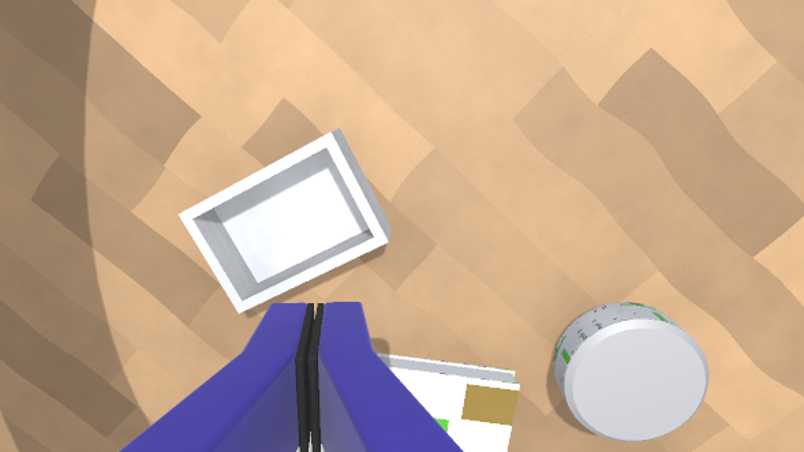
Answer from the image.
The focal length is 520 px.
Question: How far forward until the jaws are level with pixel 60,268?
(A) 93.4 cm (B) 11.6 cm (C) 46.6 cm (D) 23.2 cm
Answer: D

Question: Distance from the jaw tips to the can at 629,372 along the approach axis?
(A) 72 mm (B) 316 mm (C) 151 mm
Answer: C

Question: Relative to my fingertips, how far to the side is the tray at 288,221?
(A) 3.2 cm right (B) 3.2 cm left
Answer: B

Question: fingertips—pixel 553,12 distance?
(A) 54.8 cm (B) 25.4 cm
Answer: B

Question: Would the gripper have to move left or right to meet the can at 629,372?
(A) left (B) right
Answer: B

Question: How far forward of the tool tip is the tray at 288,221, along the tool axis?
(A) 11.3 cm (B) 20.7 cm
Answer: B

